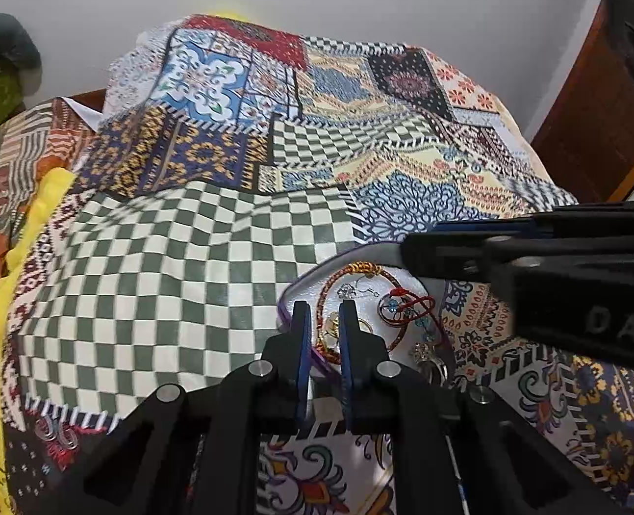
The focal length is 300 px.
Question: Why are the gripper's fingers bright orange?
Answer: They aren't; they're black.

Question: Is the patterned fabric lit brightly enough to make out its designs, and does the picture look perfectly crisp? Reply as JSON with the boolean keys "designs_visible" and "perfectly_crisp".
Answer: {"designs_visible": true, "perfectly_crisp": false}

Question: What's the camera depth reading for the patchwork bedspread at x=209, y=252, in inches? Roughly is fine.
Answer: 7 inches.

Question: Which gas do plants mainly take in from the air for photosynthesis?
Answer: Carbon dioxide.

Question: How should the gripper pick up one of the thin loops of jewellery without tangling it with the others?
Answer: Pinch one exposed edge gently and lift slowly.

